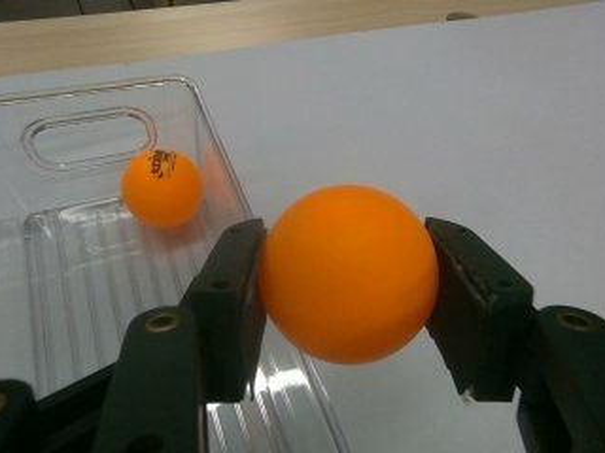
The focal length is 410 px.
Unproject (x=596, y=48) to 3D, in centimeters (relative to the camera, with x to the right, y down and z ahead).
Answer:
(29.8, -18.1, 41.0)

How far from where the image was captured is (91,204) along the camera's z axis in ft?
0.73

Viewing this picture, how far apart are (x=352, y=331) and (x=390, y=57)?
0.32 meters

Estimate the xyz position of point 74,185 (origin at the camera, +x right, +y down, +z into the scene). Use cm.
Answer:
(-12.7, -2.3, 22.6)

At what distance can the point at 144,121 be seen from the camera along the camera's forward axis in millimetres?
197

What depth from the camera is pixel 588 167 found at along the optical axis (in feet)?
1.01

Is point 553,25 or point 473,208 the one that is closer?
point 473,208

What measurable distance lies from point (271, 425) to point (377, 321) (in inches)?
4.98

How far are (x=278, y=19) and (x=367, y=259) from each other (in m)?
0.38

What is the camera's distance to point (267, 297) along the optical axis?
86mm

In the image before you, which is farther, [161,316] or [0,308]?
[0,308]

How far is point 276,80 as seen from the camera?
301 mm

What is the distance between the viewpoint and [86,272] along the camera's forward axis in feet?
0.66

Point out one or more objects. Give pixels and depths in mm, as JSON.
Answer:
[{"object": "orange ball", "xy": [348, 274], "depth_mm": 68}]

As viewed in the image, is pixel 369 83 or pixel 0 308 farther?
pixel 369 83

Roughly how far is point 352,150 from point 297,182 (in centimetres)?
4.9

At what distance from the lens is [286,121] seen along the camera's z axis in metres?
0.28

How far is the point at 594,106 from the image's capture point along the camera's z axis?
1.158 feet
